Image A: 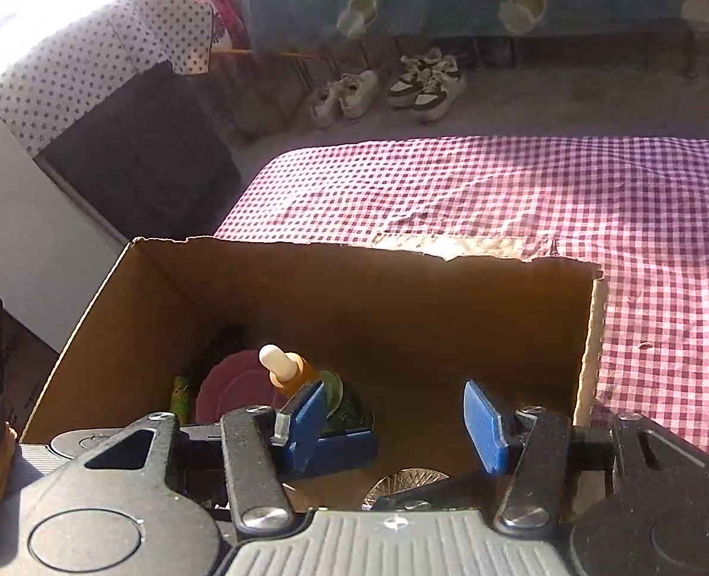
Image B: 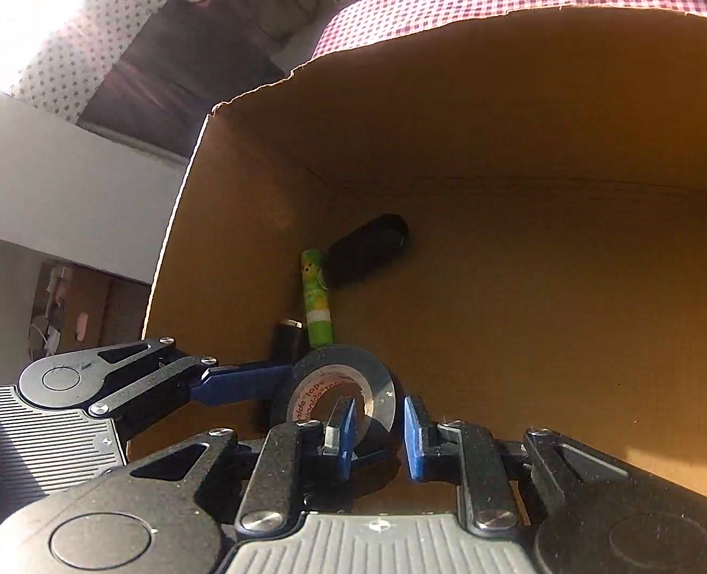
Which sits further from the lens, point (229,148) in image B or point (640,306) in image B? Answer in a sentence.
The farther one is point (229,148) in image B.
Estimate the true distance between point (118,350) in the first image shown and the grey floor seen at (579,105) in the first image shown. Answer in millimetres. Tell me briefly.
Close to 1244 mm.
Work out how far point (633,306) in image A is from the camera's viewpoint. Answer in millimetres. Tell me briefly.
Roughly 234 mm from the viewpoint.
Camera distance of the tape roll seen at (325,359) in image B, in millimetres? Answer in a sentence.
That's 159 mm.
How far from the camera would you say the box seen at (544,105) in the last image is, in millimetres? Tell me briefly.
Estimated at 132 mm.
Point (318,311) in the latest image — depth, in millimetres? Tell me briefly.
Estimated at 245 mm.
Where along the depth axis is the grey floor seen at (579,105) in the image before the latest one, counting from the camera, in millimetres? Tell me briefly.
Roughly 1065 mm.
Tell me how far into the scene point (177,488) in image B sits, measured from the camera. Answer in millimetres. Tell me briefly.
Somewhere near 62 mm.
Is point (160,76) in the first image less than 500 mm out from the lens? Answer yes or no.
no
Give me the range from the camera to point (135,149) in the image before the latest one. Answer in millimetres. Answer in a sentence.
I'd estimate 1035 mm.
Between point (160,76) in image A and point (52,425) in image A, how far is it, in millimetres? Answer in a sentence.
The distance is about 1074 mm.
